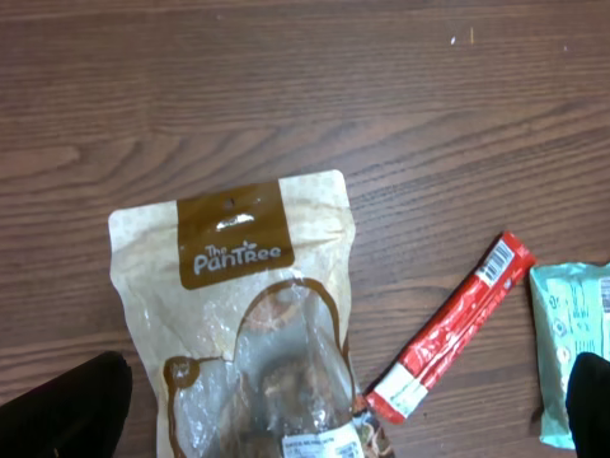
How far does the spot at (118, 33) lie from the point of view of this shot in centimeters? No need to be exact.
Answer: 29 cm
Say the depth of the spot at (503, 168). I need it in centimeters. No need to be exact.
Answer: 30 cm
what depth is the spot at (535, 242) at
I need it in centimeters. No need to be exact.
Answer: 30 cm
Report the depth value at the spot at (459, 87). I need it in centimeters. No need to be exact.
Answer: 31 cm
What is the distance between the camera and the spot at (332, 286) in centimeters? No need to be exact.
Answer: 27 cm
